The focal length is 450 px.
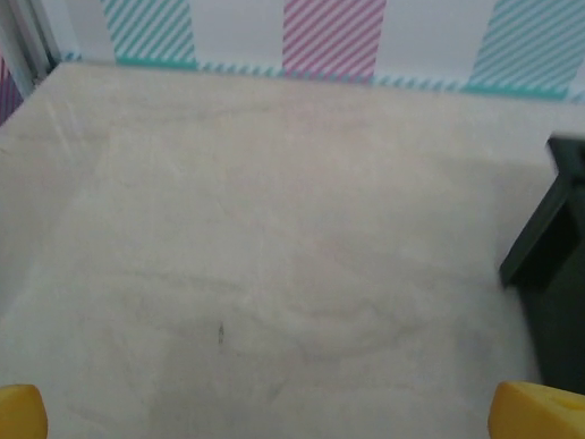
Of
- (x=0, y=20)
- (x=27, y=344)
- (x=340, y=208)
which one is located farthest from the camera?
(x=0, y=20)

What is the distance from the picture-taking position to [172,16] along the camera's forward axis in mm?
411

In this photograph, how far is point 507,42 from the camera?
39.7cm

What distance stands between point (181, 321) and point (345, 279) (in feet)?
0.311

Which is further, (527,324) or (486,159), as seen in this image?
(486,159)

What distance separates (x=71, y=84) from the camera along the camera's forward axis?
400mm

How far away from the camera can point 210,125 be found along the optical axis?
35.9 cm

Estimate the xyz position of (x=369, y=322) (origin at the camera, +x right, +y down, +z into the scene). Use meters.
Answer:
(0.041, 0.055, 0.239)

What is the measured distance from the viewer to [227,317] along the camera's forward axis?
0.780 ft

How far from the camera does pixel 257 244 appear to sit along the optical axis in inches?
10.80

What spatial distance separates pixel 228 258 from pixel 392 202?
117mm

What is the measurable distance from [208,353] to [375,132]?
221mm

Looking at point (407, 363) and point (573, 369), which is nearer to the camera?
point (573, 369)

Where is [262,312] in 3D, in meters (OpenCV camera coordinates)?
(-0.017, 0.051, 0.241)

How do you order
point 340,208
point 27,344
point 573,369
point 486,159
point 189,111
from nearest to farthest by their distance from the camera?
1. point 573,369
2. point 27,344
3. point 340,208
4. point 486,159
5. point 189,111

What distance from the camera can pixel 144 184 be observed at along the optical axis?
0.309 meters

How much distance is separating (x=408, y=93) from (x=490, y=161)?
0.333 feet

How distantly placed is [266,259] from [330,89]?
19.8cm

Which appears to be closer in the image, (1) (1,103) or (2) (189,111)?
(2) (189,111)

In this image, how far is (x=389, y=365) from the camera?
222 mm

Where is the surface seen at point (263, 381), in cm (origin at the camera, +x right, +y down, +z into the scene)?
(-1.4, 7.9, 21.4)

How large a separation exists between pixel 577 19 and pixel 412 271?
274 millimetres

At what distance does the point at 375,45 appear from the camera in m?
0.411
